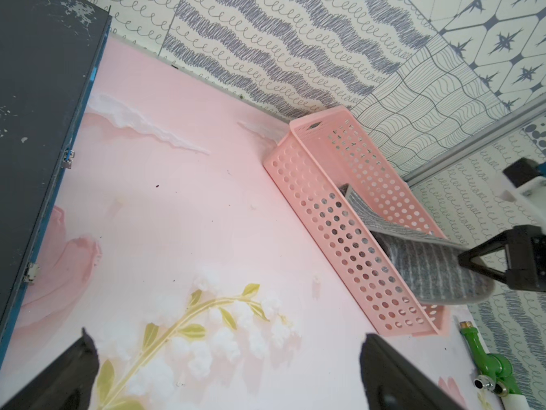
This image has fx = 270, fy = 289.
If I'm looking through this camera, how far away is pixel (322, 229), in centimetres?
About 44.7 centimetres

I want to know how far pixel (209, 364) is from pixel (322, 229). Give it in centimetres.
About 25.3 centimetres

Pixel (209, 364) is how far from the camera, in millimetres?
About 262 millimetres

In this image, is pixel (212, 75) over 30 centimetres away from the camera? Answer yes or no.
Yes

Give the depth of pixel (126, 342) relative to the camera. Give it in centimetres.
About 22.2 centimetres

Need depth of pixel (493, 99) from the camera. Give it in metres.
About 0.717 metres

